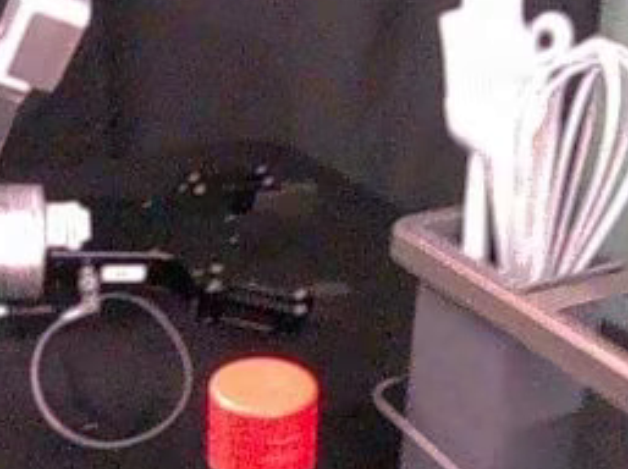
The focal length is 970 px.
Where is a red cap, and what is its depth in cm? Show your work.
Position in the image: (260, 394)
Opposite edges: (208, 421), (316, 421)
Apparent size = 316 − 208 = 108 px
Real size ≈ 2.9 cm
Distance from the camera = focal length × real size / apparent size = 970 × 2.9 / 108 = 26.0 cm
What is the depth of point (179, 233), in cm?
48.8
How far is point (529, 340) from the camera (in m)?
0.32
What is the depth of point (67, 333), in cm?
62.5
